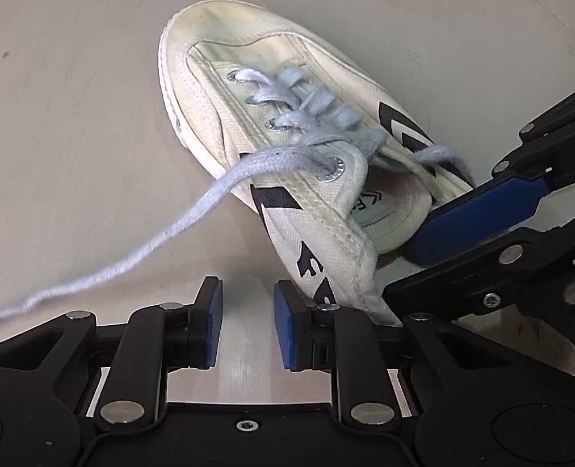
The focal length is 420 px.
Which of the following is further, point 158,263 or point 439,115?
point 439,115

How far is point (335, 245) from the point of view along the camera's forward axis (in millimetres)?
123

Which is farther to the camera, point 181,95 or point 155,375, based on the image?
point 181,95

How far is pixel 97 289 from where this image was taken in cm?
17.2

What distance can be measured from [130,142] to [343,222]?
0.444ft

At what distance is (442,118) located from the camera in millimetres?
238

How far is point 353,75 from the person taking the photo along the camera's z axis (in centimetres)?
17.6

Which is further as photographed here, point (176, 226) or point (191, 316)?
point (176, 226)

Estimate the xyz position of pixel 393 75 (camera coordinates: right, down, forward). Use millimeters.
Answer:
(68, -97, 249)

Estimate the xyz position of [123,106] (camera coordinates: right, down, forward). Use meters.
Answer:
(-0.091, -0.070, 0.217)

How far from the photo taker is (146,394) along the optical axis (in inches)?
2.55

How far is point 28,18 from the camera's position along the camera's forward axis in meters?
0.25

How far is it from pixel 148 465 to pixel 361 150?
0.377 ft

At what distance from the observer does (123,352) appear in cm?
7.6

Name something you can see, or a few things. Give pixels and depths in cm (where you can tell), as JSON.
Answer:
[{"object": "floor", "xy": [25, 89], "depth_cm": 21.7}, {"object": "canvas sneaker", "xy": [286, 134]}]

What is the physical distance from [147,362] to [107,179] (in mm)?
146

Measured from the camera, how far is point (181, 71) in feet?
0.56

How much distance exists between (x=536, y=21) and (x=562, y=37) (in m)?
0.03
